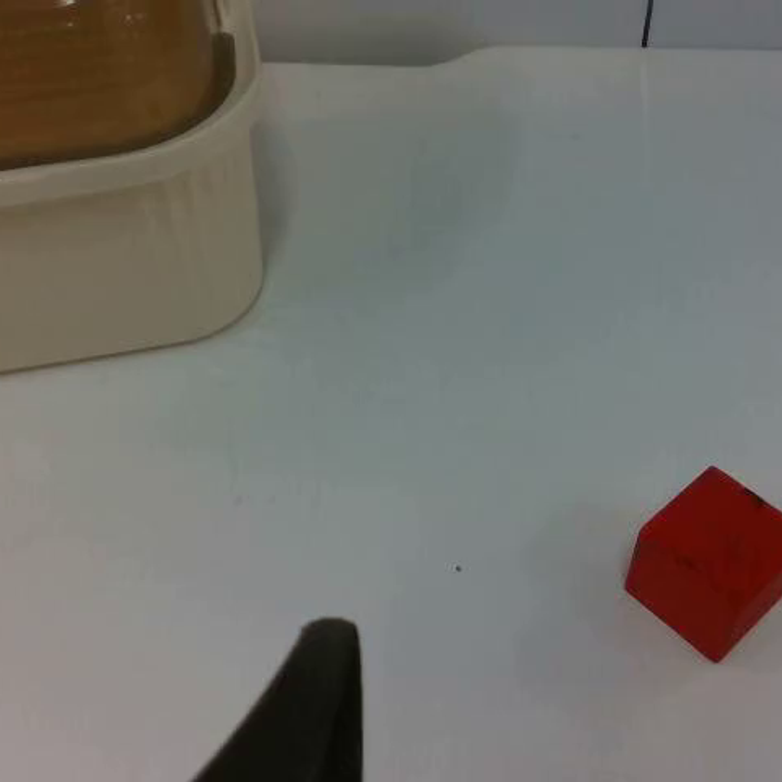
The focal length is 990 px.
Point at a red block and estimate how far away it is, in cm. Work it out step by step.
Position in the image: (716, 562)
Edges: (661, 621), (763, 500)
Size in the image = sqrt((763 - 661)^2 + (621 - 500)^2) = 158 px
Real size: about 6.7 cm
Depth = focal length * real size / size in the image = 990 * 6.7 / 158 = 42.0 cm
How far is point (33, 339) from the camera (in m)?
0.520
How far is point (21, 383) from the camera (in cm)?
53.9
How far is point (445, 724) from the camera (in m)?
0.403
